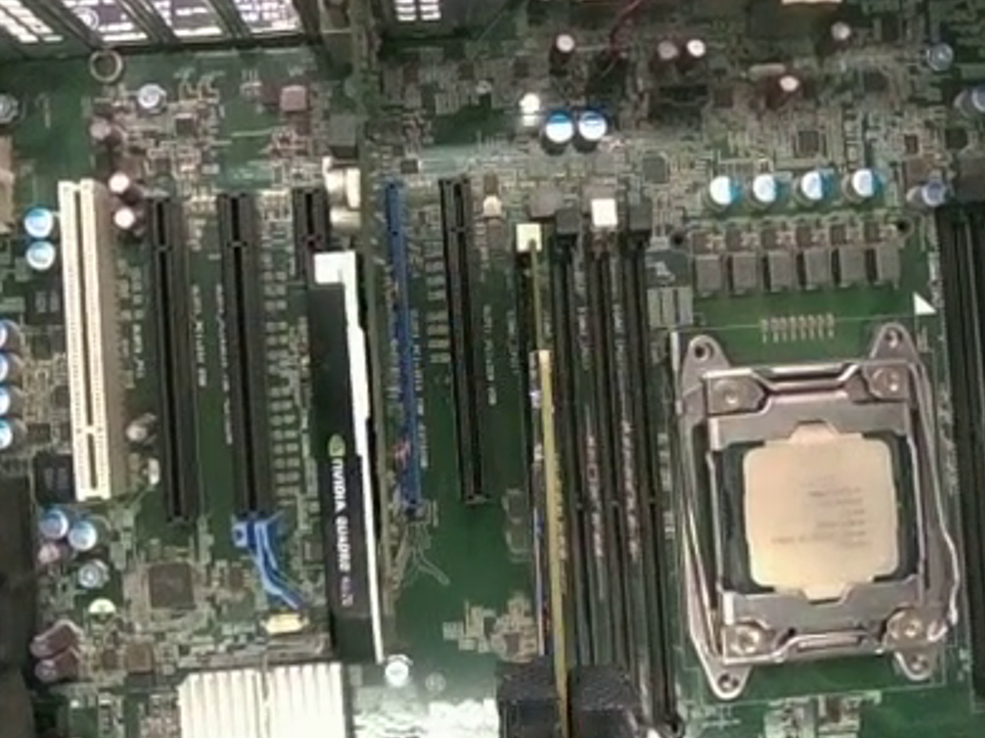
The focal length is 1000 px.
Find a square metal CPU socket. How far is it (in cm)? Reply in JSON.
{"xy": [819, 552], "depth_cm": 27.8}
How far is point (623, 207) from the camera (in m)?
0.286
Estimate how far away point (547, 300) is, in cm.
28.4
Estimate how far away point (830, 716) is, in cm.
28.4
